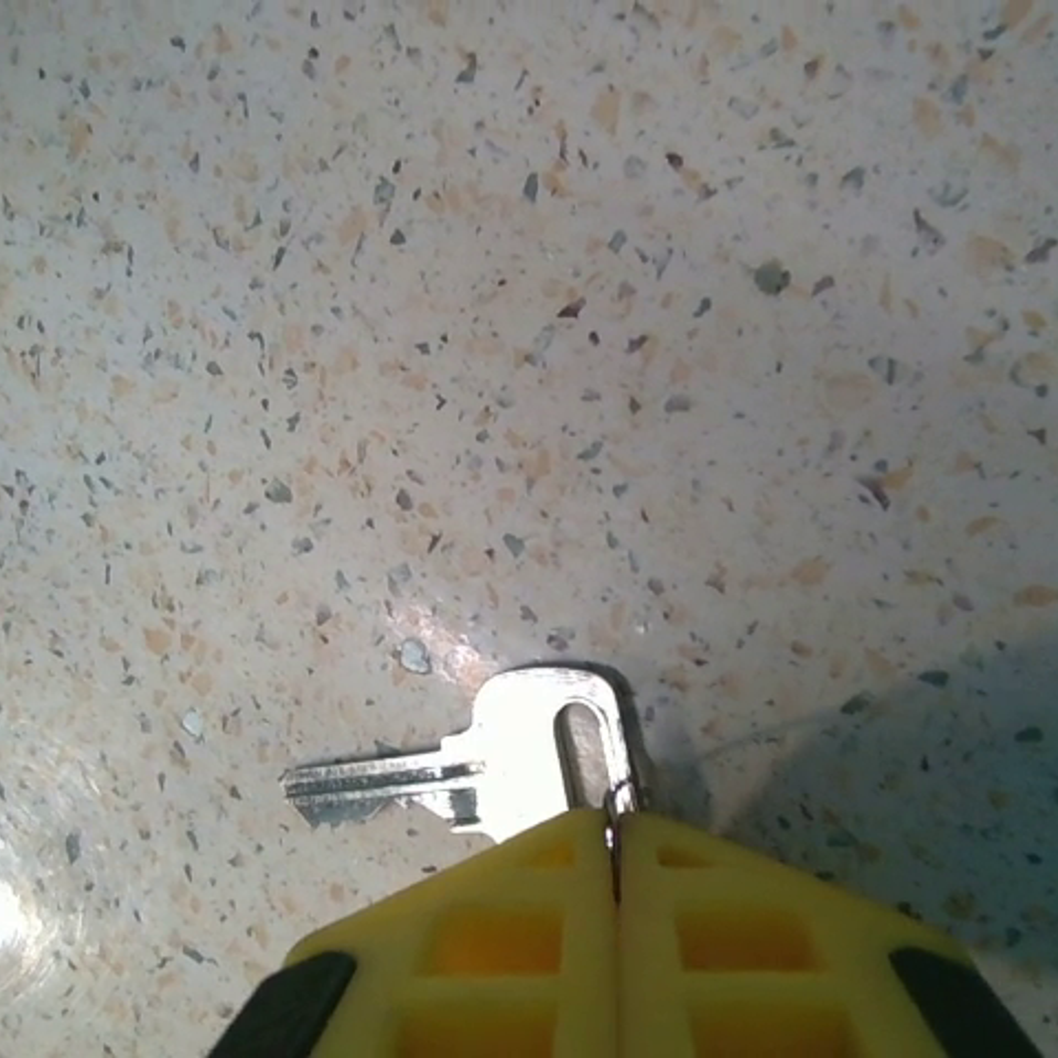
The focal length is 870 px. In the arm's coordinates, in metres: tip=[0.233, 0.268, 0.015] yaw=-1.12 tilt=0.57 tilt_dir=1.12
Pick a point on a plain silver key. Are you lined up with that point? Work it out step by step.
Plain silver key: at (494, 761)
Spot straight below the gripper: (639, 839)
Error right in the picture ≈ -0.019 m
Error up in the picture ≈ 0.007 m
Picture right, in the arm's axes = (cos(yaw), sin(yaw)) = (cos(-1.12), sin(-1.12)) = (0.436, -0.900)
Picture up, in the arm's axes = (-sin(yaw), cos(yaw)) = (0.900, 0.436)
Move = error right × picture right + error up × picture up = -0.019 × (0.436, -0.900) + 0.007 × (0.900, 0.436) = (-0.002, 0.020) m
New position = tip + move = (0.233, 0.268) + (-0.002, 0.020) = (0.231, 0.288) m
Length of the move = √((-0.002)² + 0.020²) = 0.02010 m
Lined up (within 0.02 m)? 0.02010 ≥ 0.02, so no
